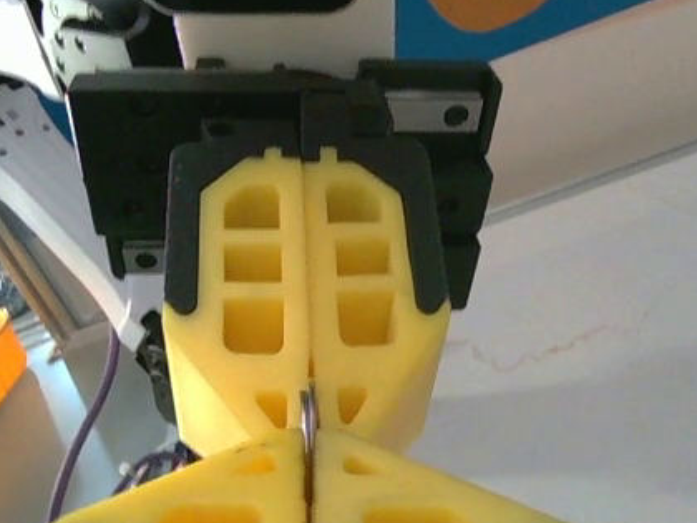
<question>If I'm looking through this camera, how far away is pixel x=10, y=133? Report lengths in inches.</question>
<answer>Approx. 16.3 in</answer>
<question>Report the depth value at pixel x=48, y=166. Report lengths in inches.</question>
<answer>Approx. 16.5 in</answer>
<question>How far does the camera sit from pixel x=521, y=464? Report lengths in inches.</question>
<answer>Approx. 16.7 in</answer>
